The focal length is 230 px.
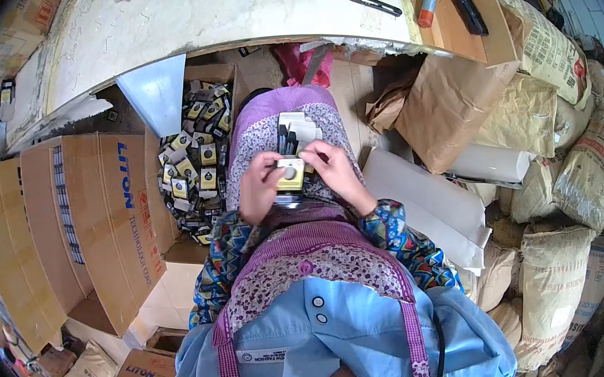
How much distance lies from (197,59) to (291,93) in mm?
638

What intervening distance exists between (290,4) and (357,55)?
758 mm

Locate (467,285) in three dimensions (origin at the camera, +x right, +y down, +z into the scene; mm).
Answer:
(559, 331, 572)

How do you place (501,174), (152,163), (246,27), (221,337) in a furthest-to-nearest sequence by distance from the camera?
(501,174) > (152,163) > (246,27) > (221,337)

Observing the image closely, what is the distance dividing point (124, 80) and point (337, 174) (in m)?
0.419

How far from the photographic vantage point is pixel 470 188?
978 millimetres

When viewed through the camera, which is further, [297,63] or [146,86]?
[297,63]

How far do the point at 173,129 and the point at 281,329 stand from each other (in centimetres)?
37.1

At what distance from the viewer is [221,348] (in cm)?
17.3

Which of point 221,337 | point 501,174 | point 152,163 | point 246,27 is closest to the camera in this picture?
point 221,337

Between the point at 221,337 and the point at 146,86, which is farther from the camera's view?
the point at 146,86

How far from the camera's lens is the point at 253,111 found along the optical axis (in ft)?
1.545

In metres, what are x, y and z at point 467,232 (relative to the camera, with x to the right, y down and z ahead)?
(0.515, 0.139, 0.565)

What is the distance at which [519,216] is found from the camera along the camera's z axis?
0.747 meters

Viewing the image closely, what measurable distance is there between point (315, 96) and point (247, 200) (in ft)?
0.952

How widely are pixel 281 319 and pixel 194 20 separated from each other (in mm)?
418

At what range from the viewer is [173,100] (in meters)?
0.328

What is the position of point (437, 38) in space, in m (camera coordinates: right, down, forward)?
(0.248, -0.279, 0.299)

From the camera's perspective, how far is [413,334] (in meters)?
0.152

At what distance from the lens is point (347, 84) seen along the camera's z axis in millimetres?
983

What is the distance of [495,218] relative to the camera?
96.6 centimetres

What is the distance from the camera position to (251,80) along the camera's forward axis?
90.5 cm
